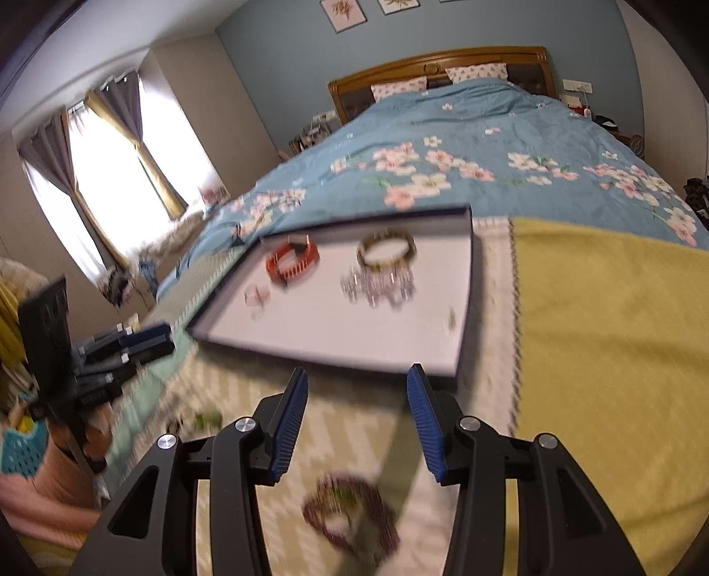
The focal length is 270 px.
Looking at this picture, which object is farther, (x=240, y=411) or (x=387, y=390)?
(x=240, y=411)

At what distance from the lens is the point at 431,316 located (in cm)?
20.7

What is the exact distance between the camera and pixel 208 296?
308 mm

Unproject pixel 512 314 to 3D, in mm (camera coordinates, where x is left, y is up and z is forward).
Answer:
(-117, -6, 180)

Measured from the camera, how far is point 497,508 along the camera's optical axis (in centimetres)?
4.2

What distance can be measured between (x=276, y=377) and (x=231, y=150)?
268.8 cm

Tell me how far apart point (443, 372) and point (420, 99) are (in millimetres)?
1870

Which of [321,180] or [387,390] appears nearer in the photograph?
[387,390]

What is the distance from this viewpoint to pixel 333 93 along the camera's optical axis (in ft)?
5.911

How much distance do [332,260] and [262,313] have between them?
0.099 meters

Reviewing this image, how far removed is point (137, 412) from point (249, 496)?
341 mm

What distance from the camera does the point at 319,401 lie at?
0.191 meters

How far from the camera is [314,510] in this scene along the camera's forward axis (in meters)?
0.132

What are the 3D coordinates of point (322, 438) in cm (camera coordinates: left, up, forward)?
(2.2, -8.9, 16.8)

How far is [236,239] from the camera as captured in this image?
0.765m

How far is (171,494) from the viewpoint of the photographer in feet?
0.143

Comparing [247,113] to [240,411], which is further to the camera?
[247,113]
